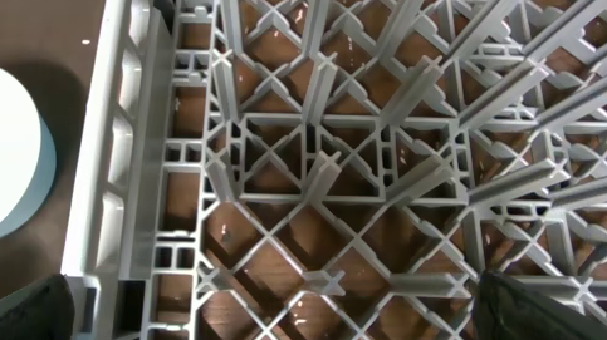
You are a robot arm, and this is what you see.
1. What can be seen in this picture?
A grey plastic rack with a lattice base and upright prongs sits on a dark brown surface, with part of a round white object at the left and dark gripper tips at the bottom corners.
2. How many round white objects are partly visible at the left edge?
There is one round white object at the left edge.
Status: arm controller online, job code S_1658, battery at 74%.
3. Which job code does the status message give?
The job code is S_1658.
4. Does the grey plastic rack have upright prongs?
Yes, it does.
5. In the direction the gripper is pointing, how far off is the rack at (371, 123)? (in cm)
18.7
